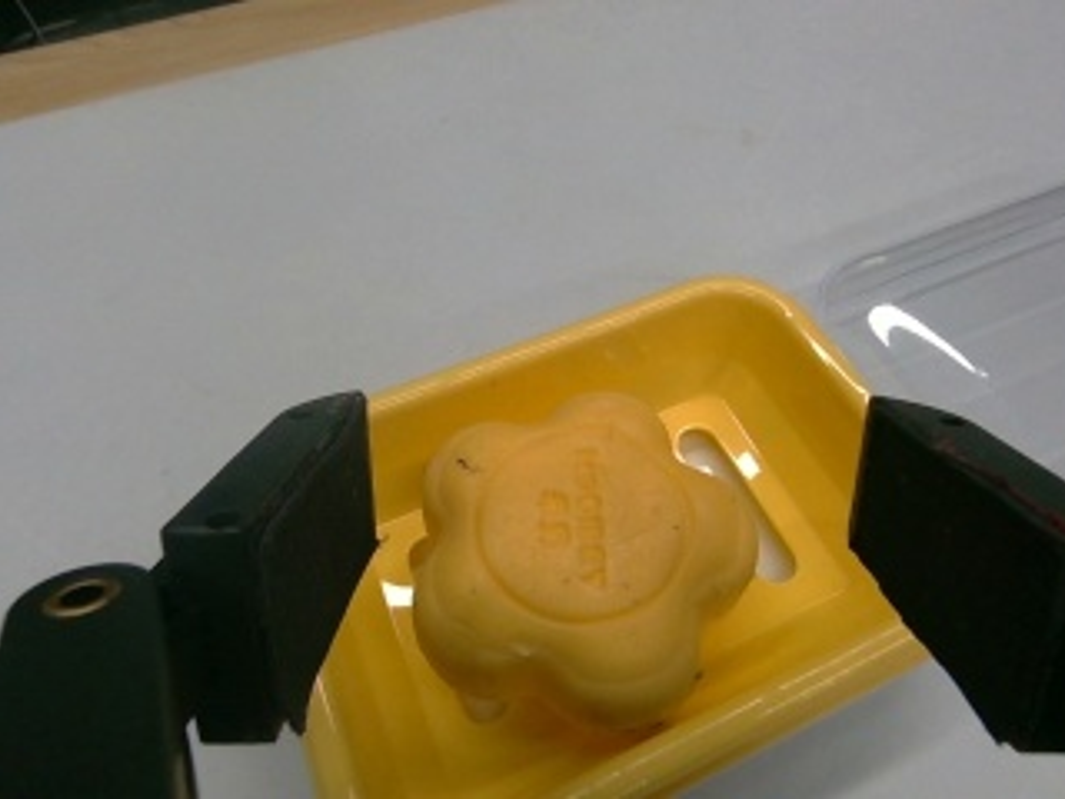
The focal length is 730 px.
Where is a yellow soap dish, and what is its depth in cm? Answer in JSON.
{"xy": [767, 334], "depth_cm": 17.1}
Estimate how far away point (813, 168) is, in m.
0.249
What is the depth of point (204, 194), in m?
0.244
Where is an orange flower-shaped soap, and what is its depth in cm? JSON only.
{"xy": [587, 557], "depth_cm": 12.4}
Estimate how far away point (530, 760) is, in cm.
13.8
